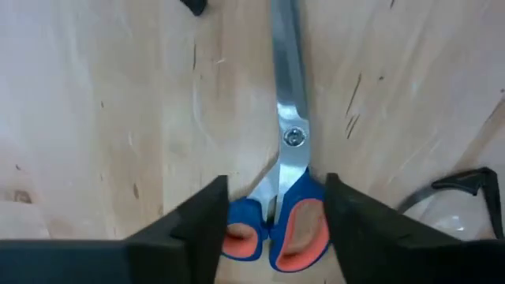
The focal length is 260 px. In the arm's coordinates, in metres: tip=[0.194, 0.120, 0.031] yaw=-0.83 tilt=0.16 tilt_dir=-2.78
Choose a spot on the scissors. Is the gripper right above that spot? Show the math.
Scissors: at (286, 173)
Going straight down, the gripper lands at: (276, 144)
Error right in the image ≈ 0.007 m
Error up in the image ≈ -0.020 m
Image right, in the arm's axes = (cos(yaw), sin(yaw)) = (cos(-0.83), sin(-0.83)) = (0.675, -0.738)
Image up, in the arm's axes = (-sin(yaw), cos(yaw)) = (0.738, 0.675)
Move = error right * image right + error up * image up = 0.007 * (0.675, -0.738) + (-0.020) * (0.738, 0.675) = (-0.010, -0.019) m
Goal = tip + move = (0.194, 0.120) + (-0.010, -0.019) = (0.184, 0.101) m
Distance to move = sqrt((-0.010)^2 + (-0.019)^2) = 0.021 m
Lined up (within 0.02 m)? 0.021 >= 0.02, so no
